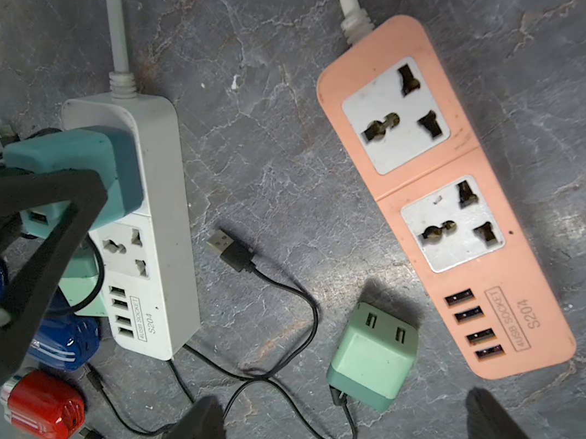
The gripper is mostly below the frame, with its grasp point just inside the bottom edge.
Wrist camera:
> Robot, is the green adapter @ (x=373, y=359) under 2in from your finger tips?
Nope.
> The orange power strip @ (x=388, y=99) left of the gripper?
Nope.
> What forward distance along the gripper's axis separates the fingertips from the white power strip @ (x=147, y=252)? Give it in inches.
5.0in.
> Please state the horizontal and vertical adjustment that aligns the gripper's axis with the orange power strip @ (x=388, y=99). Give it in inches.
0.7in right, then 2.4in up.
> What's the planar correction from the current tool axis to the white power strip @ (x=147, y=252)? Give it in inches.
4.7in left, then 1.1in down.
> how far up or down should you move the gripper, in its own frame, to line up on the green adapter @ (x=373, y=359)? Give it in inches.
2.7in down.
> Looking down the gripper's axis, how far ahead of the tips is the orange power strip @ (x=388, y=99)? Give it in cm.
9.1cm.
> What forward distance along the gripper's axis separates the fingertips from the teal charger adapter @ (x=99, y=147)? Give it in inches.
4.3in.
